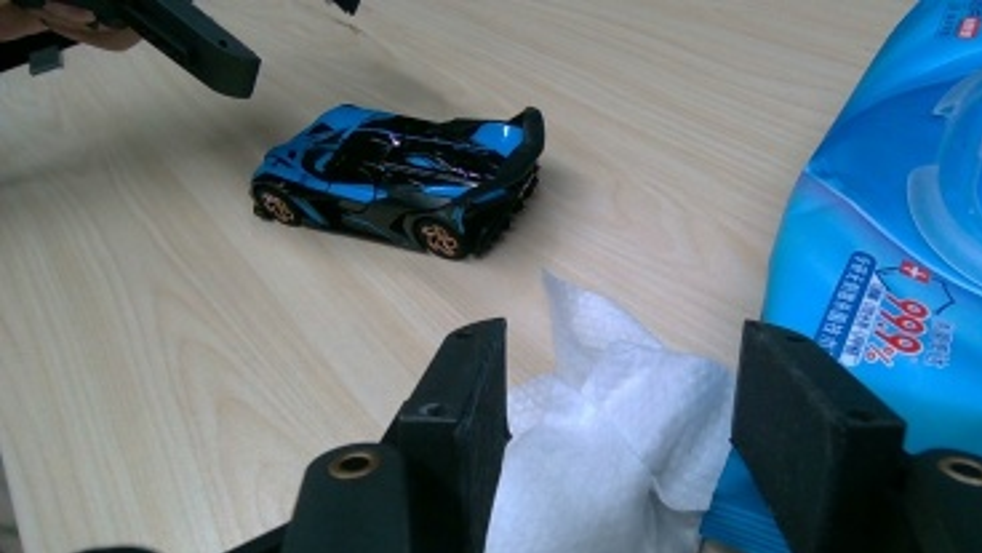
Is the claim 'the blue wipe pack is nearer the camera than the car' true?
Yes.

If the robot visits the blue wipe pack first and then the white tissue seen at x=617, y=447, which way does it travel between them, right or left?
Left.

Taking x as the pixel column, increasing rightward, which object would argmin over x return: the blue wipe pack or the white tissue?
The white tissue.

